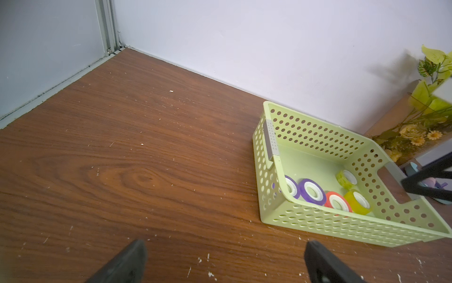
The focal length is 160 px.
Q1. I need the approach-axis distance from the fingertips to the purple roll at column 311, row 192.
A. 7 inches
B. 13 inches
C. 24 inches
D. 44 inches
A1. A

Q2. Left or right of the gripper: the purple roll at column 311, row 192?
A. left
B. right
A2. B

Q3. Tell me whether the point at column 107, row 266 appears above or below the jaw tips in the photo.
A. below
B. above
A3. A

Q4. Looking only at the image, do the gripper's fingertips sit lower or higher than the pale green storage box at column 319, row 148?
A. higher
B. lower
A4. B

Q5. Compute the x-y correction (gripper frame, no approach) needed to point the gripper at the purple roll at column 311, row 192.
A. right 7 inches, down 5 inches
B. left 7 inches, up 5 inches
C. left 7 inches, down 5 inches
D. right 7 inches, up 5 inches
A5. A

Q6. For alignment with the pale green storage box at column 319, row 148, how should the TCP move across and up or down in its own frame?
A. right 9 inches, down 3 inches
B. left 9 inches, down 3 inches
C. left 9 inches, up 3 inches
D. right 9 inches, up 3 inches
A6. A

